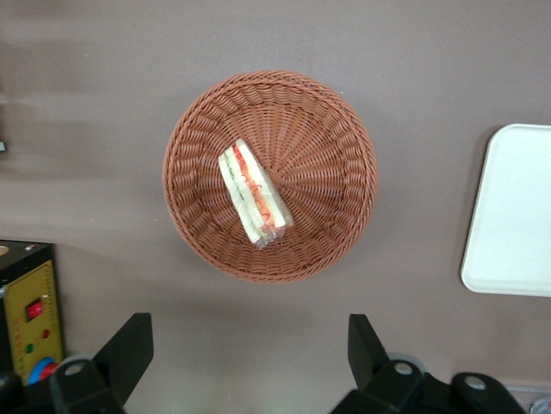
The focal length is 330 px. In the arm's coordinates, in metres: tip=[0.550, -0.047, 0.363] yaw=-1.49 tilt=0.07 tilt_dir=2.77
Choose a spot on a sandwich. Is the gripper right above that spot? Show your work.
Sandwich: pixel (255, 191)
Where the gripper would land: (272, 208)
Error right in the image ≈ -0.023 m
Error up in the image ≈ 0.018 m
Image right, in the arm's axes = (cos(yaw), sin(yaw)) = (cos(-1.49), sin(-1.49)) = (0.081, -0.997)
Image up, in the arm's axes = (-sin(yaw), cos(yaw)) = (0.997, 0.081)
Move = error right · image right + error up · image up = -0.023 · (0.081, -0.997) + 0.018 · (0.997, 0.081) = (0.016, 0.024) m
Target = tip + move = (0.550, -0.047) + (0.016, 0.024) = (0.566, -0.023) m
Distance to move = √(0.016² + 0.024²) = 0.029 m
Lined up (within 0.02 m)? 0.029 ≥ 0.02, so no
